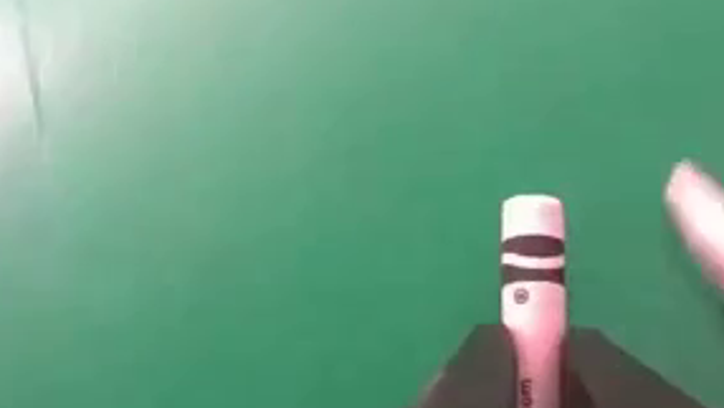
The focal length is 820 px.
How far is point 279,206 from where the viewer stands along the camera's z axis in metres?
0.151

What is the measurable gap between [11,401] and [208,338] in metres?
0.039

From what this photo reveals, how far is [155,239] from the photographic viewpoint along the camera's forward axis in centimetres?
15.7

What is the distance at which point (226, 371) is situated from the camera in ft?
0.466

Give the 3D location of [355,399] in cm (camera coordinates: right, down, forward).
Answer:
(-0.1, 3.1, 13.3)

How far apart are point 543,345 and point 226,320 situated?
2.59 inches

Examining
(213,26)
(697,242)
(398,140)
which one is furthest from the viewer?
(213,26)

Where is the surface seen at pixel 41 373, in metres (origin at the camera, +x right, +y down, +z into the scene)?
(-0.056, 0.030, 0.154)

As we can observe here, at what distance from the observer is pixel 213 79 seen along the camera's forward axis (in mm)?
167

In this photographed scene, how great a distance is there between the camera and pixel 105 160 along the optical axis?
16.8cm

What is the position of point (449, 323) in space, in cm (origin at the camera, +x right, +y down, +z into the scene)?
(1.4, 1.9, 13.2)

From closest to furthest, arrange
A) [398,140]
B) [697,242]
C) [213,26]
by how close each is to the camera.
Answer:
[697,242], [398,140], [213,26]

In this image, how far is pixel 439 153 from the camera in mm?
145

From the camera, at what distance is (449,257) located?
0.137 meters

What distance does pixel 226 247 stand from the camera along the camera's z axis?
151 millimetres

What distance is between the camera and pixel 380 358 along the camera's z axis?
5.27 inches

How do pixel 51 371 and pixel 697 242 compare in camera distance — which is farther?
pixel 51 371

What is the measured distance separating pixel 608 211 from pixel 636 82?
0.080ft

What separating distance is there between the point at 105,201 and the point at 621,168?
97mm

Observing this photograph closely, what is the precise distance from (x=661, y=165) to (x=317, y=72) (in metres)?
0.067

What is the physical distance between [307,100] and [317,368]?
5.1cm

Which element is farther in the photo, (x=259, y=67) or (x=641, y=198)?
(x=259, y=67)

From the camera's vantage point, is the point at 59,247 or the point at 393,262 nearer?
the point at 393,262
